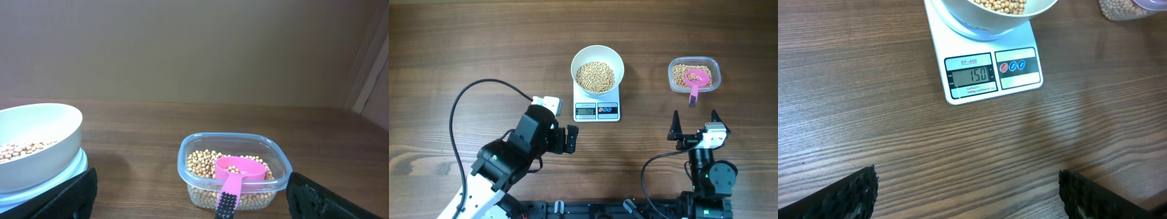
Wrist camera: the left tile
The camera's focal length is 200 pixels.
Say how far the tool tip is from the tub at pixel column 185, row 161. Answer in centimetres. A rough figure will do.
roughly 19 cm
